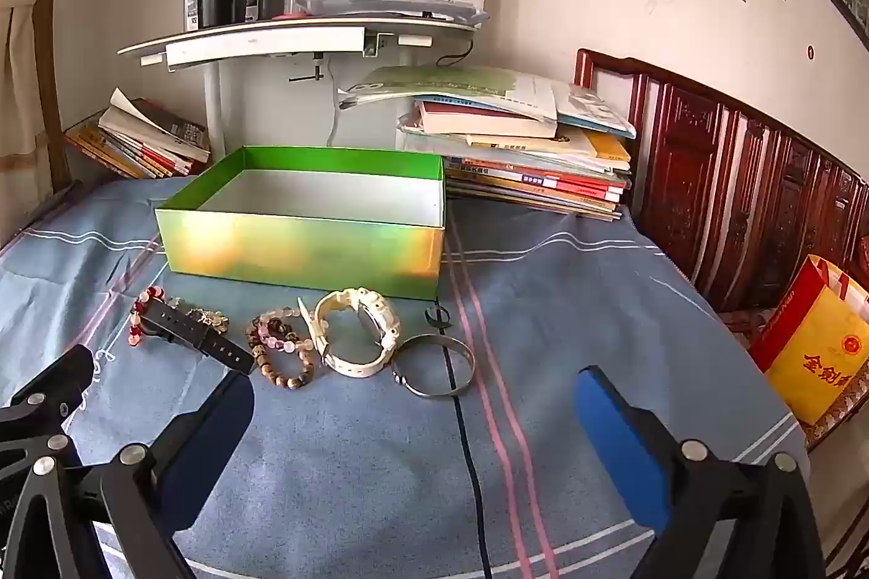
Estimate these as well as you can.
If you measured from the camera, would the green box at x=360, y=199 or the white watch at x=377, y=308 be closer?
the white watch
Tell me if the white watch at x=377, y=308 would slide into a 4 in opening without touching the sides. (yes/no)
yes
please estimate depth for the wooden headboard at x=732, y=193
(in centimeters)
72.2 cm
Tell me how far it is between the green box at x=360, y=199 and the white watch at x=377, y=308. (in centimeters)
25.8 cm
